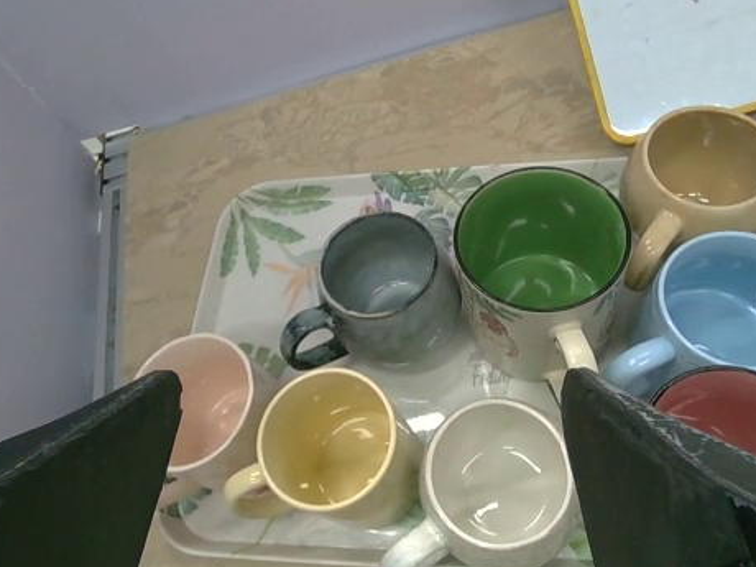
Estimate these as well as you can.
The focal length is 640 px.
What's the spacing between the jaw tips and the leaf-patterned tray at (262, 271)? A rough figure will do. Distance is 41 cm.
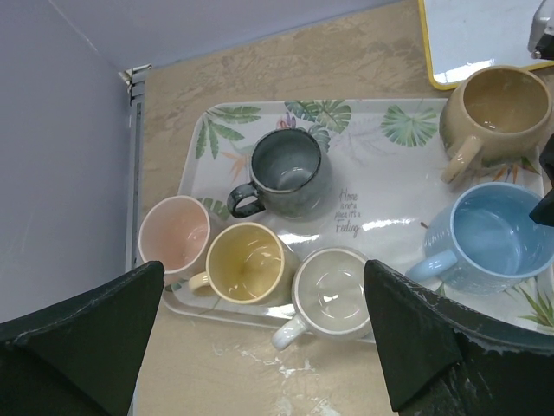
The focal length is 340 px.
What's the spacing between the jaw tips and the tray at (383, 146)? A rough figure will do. Distance is 34 cm.
